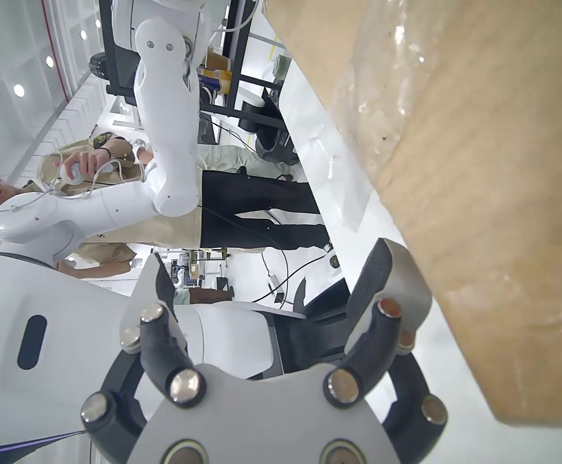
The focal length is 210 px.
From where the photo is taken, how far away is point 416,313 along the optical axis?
7.0 cm

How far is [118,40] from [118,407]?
1.068 feet

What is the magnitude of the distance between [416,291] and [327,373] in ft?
0.13

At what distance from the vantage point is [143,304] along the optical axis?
3.16 inches

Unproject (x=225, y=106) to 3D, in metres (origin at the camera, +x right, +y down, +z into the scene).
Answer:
(-0.161, -0.376, 0.623)

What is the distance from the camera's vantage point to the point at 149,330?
6.7 cm

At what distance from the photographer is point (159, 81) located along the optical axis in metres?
0.24

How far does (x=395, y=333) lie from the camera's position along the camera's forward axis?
0.204 feet

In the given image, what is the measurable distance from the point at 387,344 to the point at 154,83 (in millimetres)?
333

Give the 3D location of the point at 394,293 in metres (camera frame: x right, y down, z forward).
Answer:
(0.038, 0.020, 0.070)

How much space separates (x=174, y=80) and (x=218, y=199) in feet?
2.10

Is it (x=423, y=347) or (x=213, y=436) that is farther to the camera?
(x=423, y=347)

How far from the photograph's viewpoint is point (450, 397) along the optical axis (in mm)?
189

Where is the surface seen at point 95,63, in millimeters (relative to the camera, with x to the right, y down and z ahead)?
(-979, -906, 1014)

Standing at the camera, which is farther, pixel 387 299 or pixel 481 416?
pixel 481 416

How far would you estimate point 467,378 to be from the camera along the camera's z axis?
0.18 m

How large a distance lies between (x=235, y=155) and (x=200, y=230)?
0.76 m

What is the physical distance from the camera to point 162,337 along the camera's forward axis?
0.07 m

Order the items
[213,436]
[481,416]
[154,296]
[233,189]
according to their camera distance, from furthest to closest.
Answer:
[233,189], [481,416], [154,296], [213,436]

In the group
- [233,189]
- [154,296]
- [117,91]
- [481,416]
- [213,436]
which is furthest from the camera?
[233,189]

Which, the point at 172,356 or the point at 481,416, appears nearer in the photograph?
the point at 172,356

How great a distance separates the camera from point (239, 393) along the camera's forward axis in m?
0.06

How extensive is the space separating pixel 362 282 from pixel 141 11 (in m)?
0.31
